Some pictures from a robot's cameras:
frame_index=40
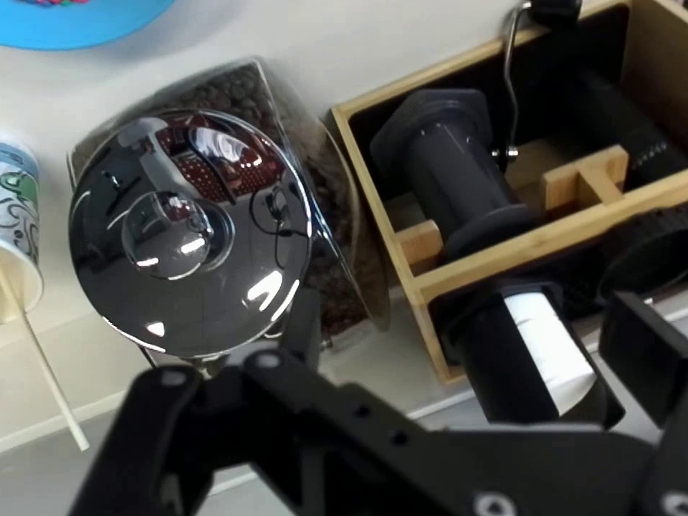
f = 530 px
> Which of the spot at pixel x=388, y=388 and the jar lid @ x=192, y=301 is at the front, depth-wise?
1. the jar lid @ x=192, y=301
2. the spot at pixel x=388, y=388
1.
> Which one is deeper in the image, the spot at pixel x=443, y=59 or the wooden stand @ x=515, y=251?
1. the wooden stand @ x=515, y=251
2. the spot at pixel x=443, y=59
2.
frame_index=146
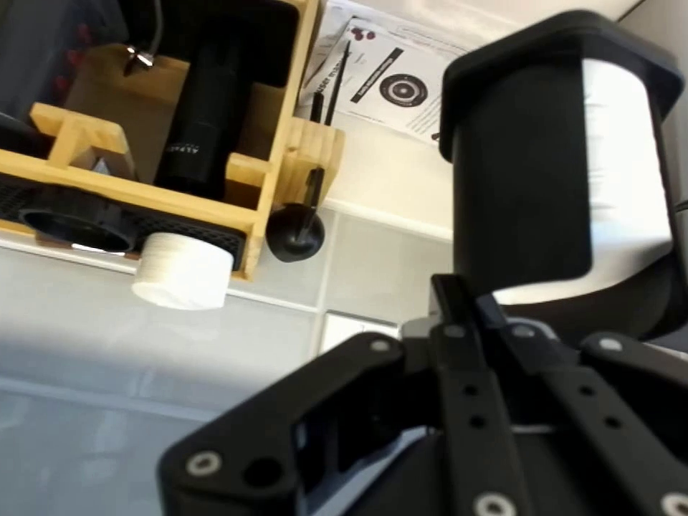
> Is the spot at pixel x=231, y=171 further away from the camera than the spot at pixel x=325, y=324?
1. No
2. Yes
1.
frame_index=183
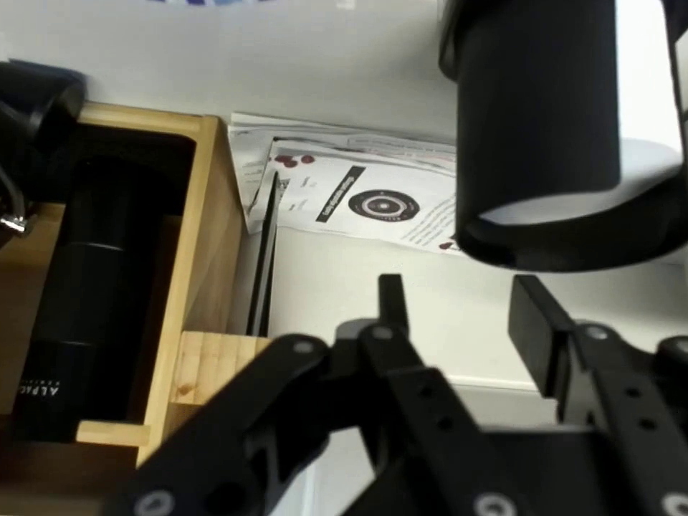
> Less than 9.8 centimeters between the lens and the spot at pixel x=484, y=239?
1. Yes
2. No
2.
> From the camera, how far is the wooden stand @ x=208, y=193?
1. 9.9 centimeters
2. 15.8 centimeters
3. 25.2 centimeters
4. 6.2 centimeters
3.
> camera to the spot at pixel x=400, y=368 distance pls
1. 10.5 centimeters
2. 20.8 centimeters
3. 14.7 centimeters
1.
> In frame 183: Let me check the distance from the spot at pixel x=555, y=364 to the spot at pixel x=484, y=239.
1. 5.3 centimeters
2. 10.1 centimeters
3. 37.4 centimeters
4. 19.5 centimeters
1.
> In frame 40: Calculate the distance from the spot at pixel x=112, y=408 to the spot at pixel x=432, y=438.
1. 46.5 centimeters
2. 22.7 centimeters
1.
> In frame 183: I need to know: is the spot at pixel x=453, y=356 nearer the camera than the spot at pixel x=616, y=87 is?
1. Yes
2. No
2.
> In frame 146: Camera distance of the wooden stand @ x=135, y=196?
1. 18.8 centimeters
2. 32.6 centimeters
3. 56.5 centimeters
2.
